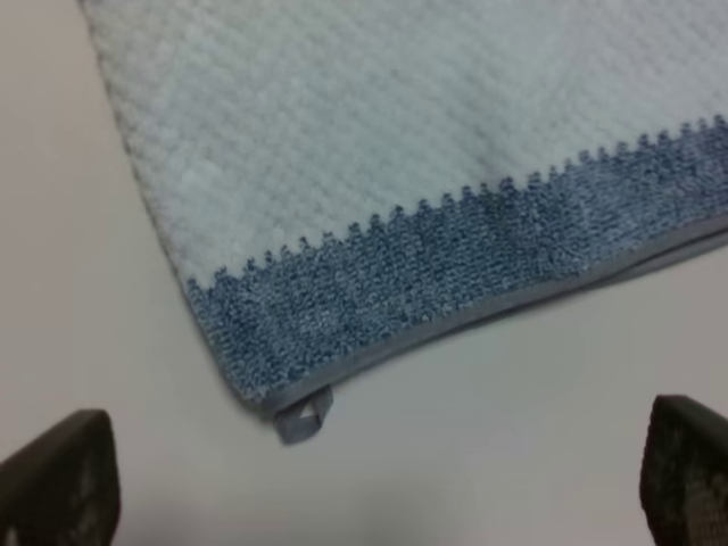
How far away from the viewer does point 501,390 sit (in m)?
0.279

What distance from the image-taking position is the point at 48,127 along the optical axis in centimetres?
22.6

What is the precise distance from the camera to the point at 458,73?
0.238m

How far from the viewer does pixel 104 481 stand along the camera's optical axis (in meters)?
0.104

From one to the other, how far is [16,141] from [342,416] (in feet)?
0.485

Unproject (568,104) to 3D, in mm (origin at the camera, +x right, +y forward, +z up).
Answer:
(72, 248, 61)

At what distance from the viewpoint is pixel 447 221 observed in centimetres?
24.7

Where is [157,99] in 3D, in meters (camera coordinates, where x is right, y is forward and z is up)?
(-0.067, 0.223, 0.057)

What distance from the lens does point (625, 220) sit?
0.846 feet

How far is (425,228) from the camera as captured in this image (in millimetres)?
246

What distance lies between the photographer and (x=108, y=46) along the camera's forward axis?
22.1 cm

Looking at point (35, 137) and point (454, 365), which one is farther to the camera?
point (454, 365)

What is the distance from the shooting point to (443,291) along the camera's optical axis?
25.0 centimetres

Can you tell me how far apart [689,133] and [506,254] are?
86mm

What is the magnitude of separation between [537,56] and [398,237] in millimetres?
78

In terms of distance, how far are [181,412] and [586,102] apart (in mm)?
184

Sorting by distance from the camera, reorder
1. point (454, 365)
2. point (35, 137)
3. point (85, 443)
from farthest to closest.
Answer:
point (454, 365), point (35, 137), point (85, 443)

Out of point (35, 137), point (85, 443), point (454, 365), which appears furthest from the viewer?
point (454, 365)

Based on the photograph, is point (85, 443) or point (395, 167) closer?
point (85, 443)

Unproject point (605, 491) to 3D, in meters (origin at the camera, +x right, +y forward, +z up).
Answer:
(0.102, 0.298, -0.092)

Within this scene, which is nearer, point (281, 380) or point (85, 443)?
point (85, 443)

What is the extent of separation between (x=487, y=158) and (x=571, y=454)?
5.19 inches

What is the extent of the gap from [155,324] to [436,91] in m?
0.127
